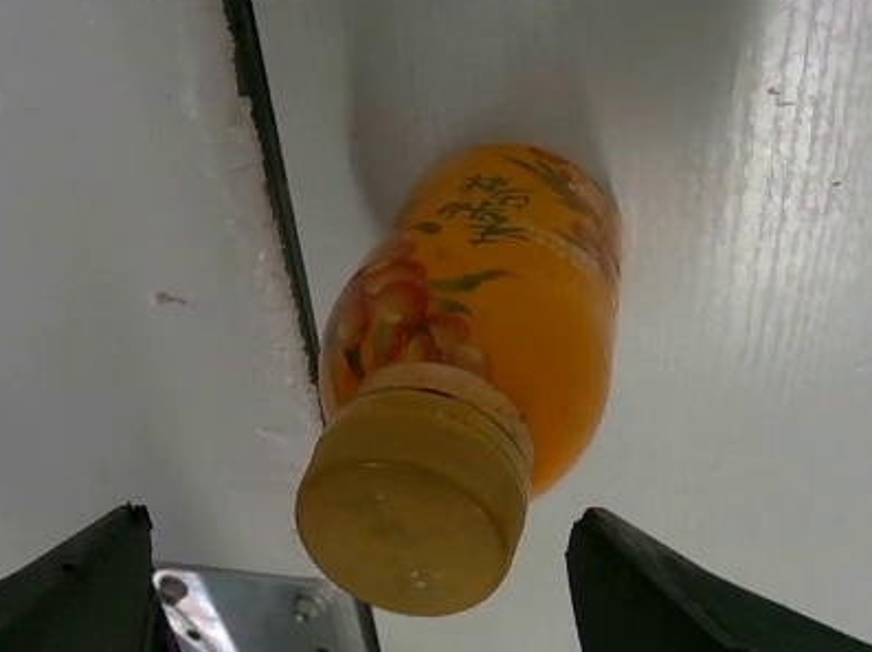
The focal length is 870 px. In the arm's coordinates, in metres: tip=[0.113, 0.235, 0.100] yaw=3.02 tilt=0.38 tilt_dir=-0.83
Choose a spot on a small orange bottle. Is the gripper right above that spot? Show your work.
Small orange bottle: at (468, 339)
Where the gripper would land: (357, 524)
Gap right in the picture: about 0.012 m
Gap up in the picture: about 0.023 m
Picture right, in the arm's axes = (cos(yaw), sin(yaw)) = (cos(3.02), sin(3.02)) = (-0.993, 0.121)
Picture up, in the arm's axes = (-sin(yaw), cos(yaw)) = (-0.121, -0.993)
Move = gap right * picture right + gap up * picture up = 0.012 * (-0.993, 0.121) + 0.023 * (-0.121, -0.993) = (-0.015, -0.021) m
Target = tip + move = (0.113, 0.235) + (-0.015, -0.021) = (0.098, 0.214) m
Distance to move = sqrt((-0.015)^2 + (-0.021)^2) = 0.026 m
Lined up (within 0.02 m)? 0.026 >= 0.02, so no
